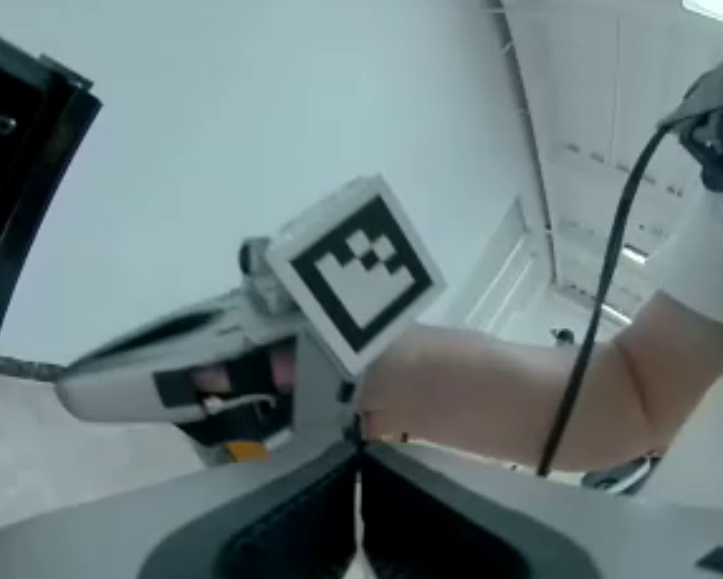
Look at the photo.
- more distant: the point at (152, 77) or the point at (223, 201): The point at (223, 201)
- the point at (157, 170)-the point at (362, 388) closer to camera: The point at (362, 388)
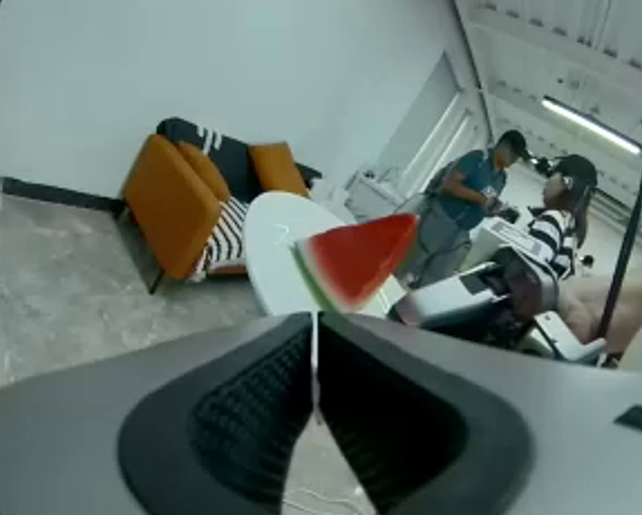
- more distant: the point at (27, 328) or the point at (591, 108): The point at (591, 108)
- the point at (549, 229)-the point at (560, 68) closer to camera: The point at (549, 229)
